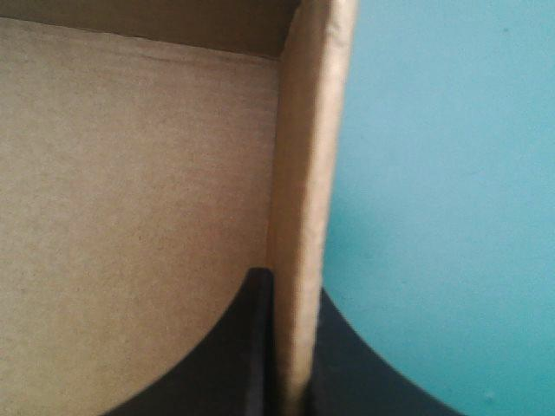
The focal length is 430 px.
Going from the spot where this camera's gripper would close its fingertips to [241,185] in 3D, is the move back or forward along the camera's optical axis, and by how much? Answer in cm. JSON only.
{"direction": "forward", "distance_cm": 5.4}

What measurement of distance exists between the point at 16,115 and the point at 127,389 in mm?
123

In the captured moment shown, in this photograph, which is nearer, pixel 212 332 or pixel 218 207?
pixel 212 332

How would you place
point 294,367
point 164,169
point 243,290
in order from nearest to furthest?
point 294,367 → point 243,290 → point 164,169

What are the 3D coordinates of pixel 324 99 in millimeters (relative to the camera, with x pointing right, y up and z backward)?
(8, 15, -74)

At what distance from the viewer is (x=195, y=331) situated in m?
0.18

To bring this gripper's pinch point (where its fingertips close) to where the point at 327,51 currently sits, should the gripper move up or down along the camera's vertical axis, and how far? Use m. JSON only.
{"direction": "up", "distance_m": 0.055}

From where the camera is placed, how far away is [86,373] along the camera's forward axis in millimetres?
185

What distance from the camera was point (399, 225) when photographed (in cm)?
20.2

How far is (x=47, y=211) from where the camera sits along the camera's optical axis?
0.574ft

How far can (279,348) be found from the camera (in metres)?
0.09

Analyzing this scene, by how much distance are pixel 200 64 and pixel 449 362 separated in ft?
0.57

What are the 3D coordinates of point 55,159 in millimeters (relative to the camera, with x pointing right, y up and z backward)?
(-88, 12, -172)

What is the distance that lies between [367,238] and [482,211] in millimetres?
55

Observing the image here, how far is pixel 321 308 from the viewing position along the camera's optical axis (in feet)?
0.31

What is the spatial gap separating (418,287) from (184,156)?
0.404ft

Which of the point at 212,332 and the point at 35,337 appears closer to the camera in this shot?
the point at 212,332

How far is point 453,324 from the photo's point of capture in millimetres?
202

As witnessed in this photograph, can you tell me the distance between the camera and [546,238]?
20.1cm

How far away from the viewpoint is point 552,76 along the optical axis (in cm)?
19.9

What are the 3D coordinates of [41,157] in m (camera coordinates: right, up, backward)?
(-0.094, 0.012, -0.172)

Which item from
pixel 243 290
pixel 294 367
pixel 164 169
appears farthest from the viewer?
pixel 164 169

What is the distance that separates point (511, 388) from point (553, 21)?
17.2cm

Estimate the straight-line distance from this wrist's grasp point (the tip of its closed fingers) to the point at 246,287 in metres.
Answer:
0.02

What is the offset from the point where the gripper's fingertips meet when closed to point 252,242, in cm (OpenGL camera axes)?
(-1.1, 0.9, -5.7)

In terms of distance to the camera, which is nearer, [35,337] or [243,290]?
[243,290]

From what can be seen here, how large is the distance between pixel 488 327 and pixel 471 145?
8.5 cm
